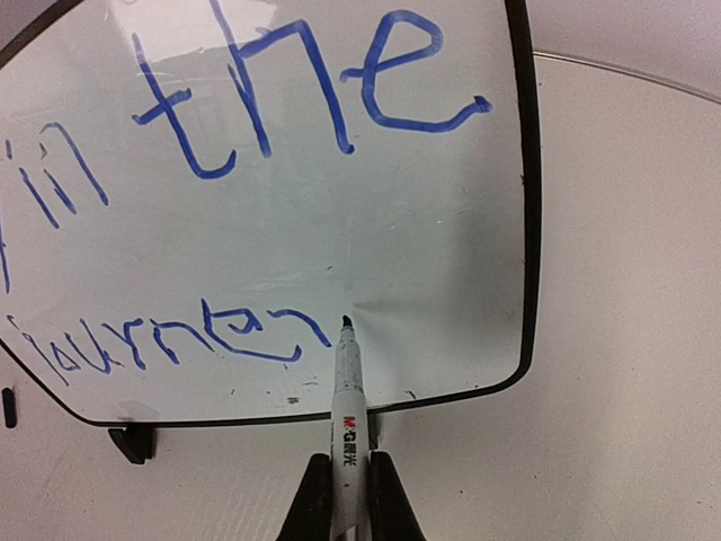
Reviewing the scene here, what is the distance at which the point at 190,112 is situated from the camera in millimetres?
100

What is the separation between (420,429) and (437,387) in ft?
0.132

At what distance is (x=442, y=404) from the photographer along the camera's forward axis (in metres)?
0.201

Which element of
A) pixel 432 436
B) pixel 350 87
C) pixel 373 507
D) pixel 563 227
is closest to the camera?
pixel 373 507

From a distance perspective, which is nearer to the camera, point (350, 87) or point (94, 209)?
point (350, 87)

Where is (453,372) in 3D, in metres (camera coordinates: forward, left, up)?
(0.166, -0.045, -0.045)

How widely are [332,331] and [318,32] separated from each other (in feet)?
0.351

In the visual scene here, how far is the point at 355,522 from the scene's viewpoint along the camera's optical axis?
0.077m

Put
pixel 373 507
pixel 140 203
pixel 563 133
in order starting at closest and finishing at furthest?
1. pixel 373 507
2. pixel 140 203
3. pixel 563 133

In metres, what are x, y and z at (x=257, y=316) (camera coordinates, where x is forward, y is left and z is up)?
(0.148, 0.037, -0.017)

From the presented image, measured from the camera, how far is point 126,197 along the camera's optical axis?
0.384 feet

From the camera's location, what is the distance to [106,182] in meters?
0.113

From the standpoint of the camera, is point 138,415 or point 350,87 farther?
point 138,415

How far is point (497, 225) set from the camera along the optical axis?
11.9cm

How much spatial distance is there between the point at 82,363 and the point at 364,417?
0.174 meters

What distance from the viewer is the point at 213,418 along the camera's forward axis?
0.662 feet

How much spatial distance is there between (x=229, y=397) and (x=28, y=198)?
0.441 feet

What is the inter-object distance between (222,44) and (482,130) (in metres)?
0.075

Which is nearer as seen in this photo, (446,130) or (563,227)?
(446,130)

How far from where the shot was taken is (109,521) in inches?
8.03

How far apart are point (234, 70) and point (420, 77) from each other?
0.050 metres

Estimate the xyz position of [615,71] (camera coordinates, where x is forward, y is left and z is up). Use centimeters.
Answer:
(29.8, -26.9, 20.4)

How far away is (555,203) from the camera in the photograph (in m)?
0.241
